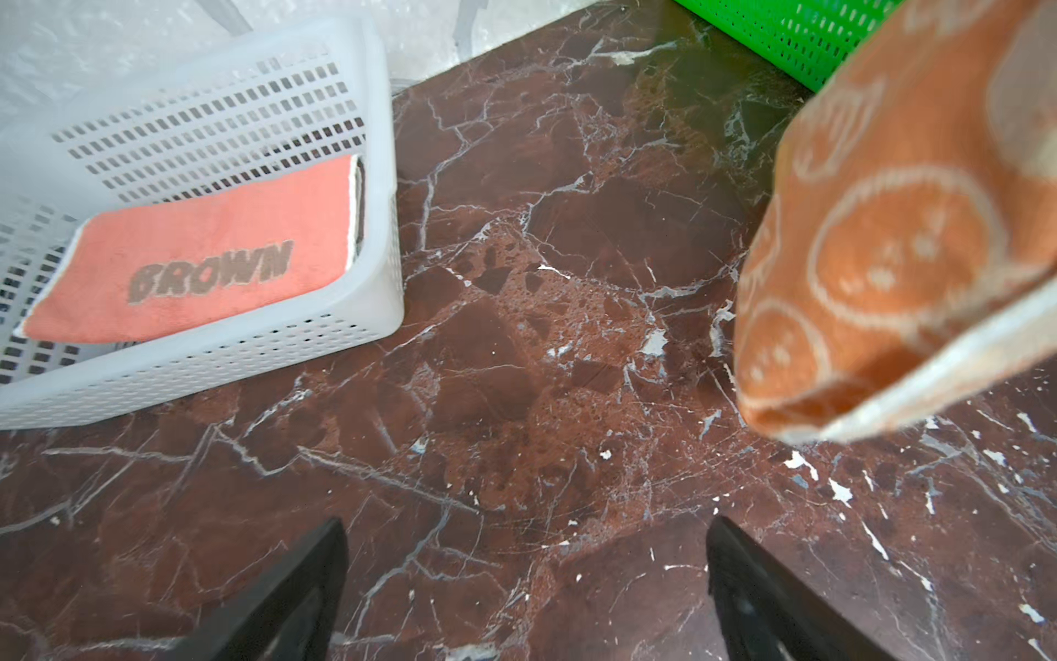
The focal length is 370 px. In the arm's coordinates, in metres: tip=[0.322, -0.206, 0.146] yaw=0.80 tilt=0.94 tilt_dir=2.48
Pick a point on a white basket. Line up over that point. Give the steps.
White basket: pixel (273, 104)
Going straight down, the gripper lands at: (558, 535)
Error right in the image ≈ -0.232 m
Error up in the image ≈ 0.316 m
Image right, in the arm's axes = (cos(yaw), sin(yaw)) = (cos(0.80), sin(0.80)) = (0.697, 0.717)
Image up, in the arm's axes = (-sin(yaw), cos(yaw)) = (-0.717, 0.697)
Move = error right × image right + error up × image up = -0.232 × (0.697, 0.717) + 0.316 × (-0.717, 0.697) = (-0.388, 0.054) m
Target = tip + move = (0.322, -0.206) + (-0.388, 0.054) = (-0.066, -0.152) m
Length of the move = √((-0.388)² + 0.054²) = 0.392 m
Lined up already (within 0.02 m)? 0.392 ≥ 0.02, so no
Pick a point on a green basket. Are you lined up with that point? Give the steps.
Green basket: pixel (805, 35)
Going straight down, the gripper lands at: (558, 535)
Error right in the image ≈ 0.211 m
Error up in the image ≈ 0.324 m
Image right, in the arm's axes = (cos(yaw), sin(yaw)) = (cos(0.80), sin(0.80)) = (0.697, 0.717)
Image up, in the arm's axes = (-sin(yaw), cos(yaw)) = (-0.717, 0.697)
Move = error right × image right + error up × image up = 0.211 × (0.697, 0.717) + 0.324 × (-0.717, 0.697) = (-0.085, 0.377) m
Target = tip + move = (0.322, -0.206) + (-0.085, 0.377) = (0.237, 0.171) m
Length of the move = √((-0.085)² + 0.377²) = 0.386 m
Lined up (within 0.02 m)? 0.386 ≥ 0.02, so no
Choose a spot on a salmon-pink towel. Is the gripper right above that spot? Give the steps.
Salmon-pink towel: pixel (170, 267)
Going straight down, the gripper lands at: (558, 535)
Error right in the image ≈ -0.325 m
Error up in the image ≈ 0.194 m
Image right, in the arm's axes = (cos(yaw), sin(yaw)) = (cos(0.80), sin(0.80)) = (0.697, 0.717)
Image up, in the arm's axes = (-sin(yaw), cos(yaw)) = (-0.717, 0.697)
Move = error right × image right + error up × image up = -0.325 × (0.697, 0.717) + 0.194 × (-0.717, 0.697) = (-0.366, -0.098) m
Target = tip + move = (0.322, -0.206) + (-0.366, -0.098) = (-0.044, -0.304) m
Length of the move = √((-0.366)² + (-0.098)²) = 0.379 m
Lined up (within 0.02 m)? 0.379 ≥ 0.02, so no
